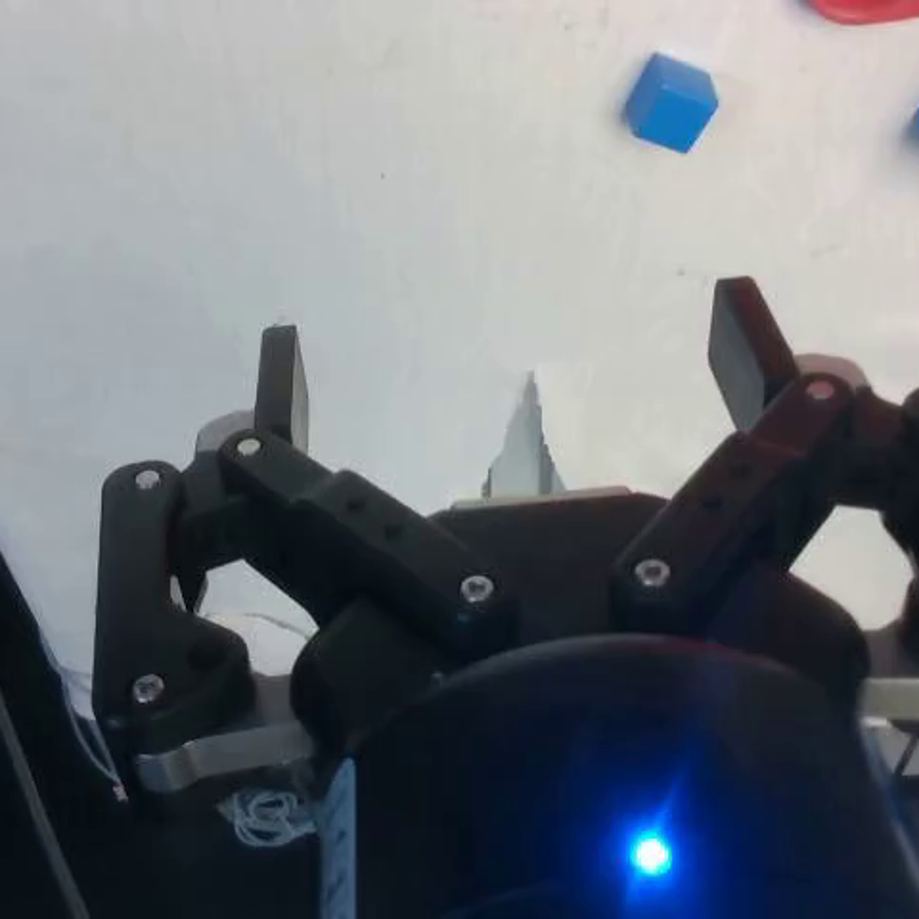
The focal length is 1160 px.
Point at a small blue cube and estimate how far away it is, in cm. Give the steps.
Location: (672, 104)
Opposite edges: (653, 142), (692, 65)
Size in pixels = sqrt((692 - 653)**2 + (142 - 65)**2) = 86 px
Real size ~ 3.9 cm
Depth = focal length * real size / size in pixels = 1160 * 3.9 / 86 = 52.6 cm
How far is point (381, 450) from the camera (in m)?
0.74
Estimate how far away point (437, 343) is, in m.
0.68
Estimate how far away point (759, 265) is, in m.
0.63
